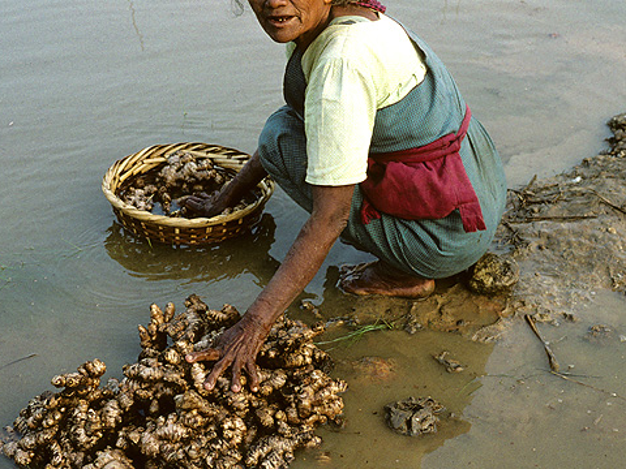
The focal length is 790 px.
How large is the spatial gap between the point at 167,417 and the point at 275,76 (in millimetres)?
3204

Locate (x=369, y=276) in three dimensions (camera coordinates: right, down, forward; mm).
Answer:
(250, 186, 3512)

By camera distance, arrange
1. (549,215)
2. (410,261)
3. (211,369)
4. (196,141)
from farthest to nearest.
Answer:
(196,141), (549,215), (410,261), (211,369)

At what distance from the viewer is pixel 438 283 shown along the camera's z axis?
3591mm

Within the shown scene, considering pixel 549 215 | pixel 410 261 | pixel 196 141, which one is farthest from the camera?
pixel 196 141

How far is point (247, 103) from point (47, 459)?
2.89 metres

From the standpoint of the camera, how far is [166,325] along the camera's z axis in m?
3.03

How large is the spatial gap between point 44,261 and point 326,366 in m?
1.51

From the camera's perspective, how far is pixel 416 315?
11.2ft

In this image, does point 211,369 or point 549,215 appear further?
point 549,215

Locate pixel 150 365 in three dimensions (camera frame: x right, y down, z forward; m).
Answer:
(-0.56, 0.45, 2.72)

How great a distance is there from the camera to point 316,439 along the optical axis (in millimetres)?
2770

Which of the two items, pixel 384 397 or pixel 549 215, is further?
pixel 549 215

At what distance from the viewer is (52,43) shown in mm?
5620

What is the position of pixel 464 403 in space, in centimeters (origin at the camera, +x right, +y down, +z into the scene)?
(56, 63, 300)

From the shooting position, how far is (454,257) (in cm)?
324

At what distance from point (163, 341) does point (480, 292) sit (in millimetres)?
1389

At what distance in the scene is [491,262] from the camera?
11.4ft

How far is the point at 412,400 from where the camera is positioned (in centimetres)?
297

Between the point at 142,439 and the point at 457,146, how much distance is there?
5.18ft

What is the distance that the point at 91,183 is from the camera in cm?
428

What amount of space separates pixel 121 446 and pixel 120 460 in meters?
0.07

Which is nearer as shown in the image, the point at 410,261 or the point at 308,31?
the point at 308,31
